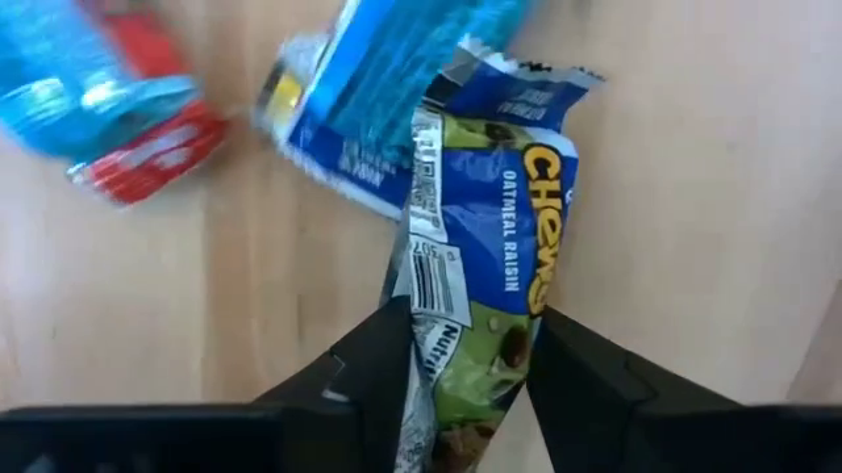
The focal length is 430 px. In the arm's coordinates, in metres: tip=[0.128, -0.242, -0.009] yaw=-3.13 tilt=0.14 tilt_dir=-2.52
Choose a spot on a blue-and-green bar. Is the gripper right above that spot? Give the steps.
Blue-and-green bar: pixel (507, 237)
Spot straight below the gripper: (464, 315)
Offset right in the image ≈ 0.002 m
Offset up in the image ≈ 0.028 m
Image right, in the arm's axes = (cos(yaw), sin(yaw)) = (cos(-3.13), sin(-3.13)) = (-1.000, -0.012)
Image up, in the arm's axes = (-sin(yaw), cos(yaw)) = (0.012, -1.000)
Move = offset right × image right + offset up × image up = 0.002 × (-1.000, -0.012) + 0.028 × (0.012, -1.000) = (-0.002, -0.028) m
Target = tip + move = (0.128, -0.242) + (-0.002, -0.028) = (0.126, -0.270) m
Length of the move = √((-0.002)² + (-0.028)²) = 0.028 m
Lined up (within 0.02 m)? 0.028 ≥ 0.02, so no
